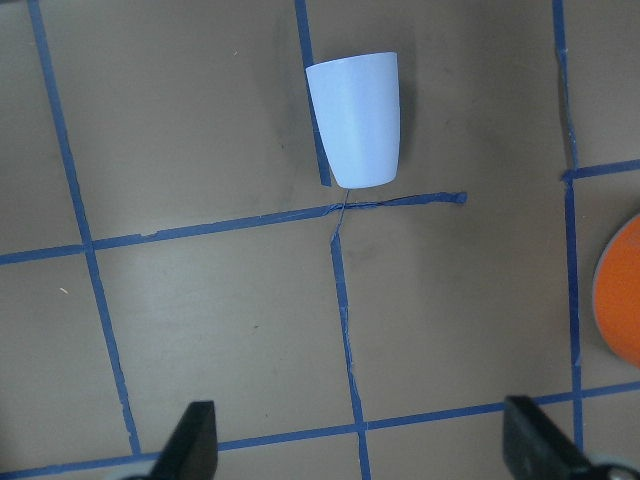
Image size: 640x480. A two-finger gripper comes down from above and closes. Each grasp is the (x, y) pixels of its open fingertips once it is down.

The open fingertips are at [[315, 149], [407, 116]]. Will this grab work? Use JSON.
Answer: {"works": true}

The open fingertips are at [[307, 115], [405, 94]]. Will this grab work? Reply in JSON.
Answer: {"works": true}

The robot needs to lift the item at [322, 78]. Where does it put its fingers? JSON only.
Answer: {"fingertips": [[308, 134], [408, 118]]}

